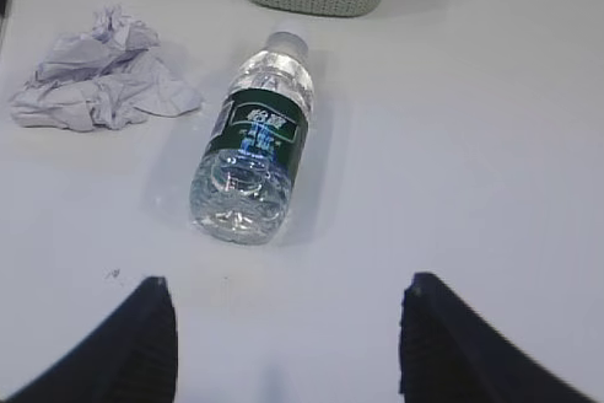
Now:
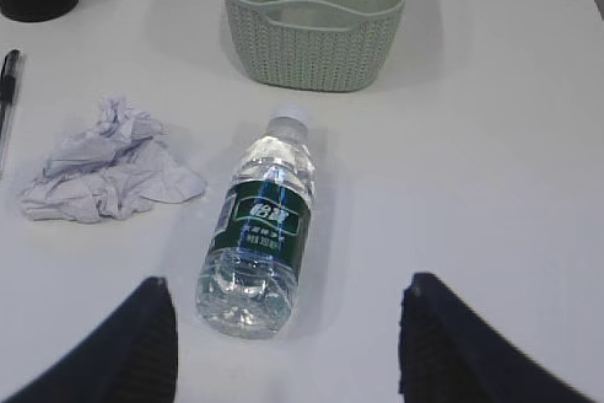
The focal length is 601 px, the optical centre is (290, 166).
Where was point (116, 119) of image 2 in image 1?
[110, 27]
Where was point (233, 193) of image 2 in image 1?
[230, 100]
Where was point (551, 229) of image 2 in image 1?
[550, 153]
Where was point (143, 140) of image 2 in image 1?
[138, 52]
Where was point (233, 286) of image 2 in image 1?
[228, 188]
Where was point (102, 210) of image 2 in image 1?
[95, 118]
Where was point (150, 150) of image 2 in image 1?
[145, 62]
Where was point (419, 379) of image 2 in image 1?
on the gripper
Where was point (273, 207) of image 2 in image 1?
[270, 113]
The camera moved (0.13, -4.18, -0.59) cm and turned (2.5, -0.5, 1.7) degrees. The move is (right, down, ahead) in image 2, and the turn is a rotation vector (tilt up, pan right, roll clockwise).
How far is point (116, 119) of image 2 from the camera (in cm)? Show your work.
Match in image 1: (110, 27)
Lens distortion: small
With the camera's turn undone = (110, 27) rotated by (-2.5, 0.5, -1.7) degrees = (114, 60)
Disparity in y = 60 - 119 = -59 px
Pixels from centre = 60 - 166 = -106 px
Depth = (focal length · move down - pixels from centre · move ahead) / disparity = (601 · (-4.18) - (-106) · (-0.59)) / (-59) = (-2512.18 - 62.54) / (-59) = -2574.72 / (-59) = 43.6 cm
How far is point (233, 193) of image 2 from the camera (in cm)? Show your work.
Match in image 1: (230, 100)
Lens distortion: small
With the camera's turn undone = (230, 100) rotated by (-2.5, 0.5, -1.7) degrees = (234, 128)
Disparity in y = 128 - 193 = -65 px
Pixels from centre = 128 - 166 = -38 px
Depth = (focal length · move down - pixels from centre · move ahead) / disparity = (601 · (-4.18) - (-38) · (-0.59)) / (-65) = (-2512.18 - 22.42) / (-65) = -2534.6 / (-65) = 39.0 cm
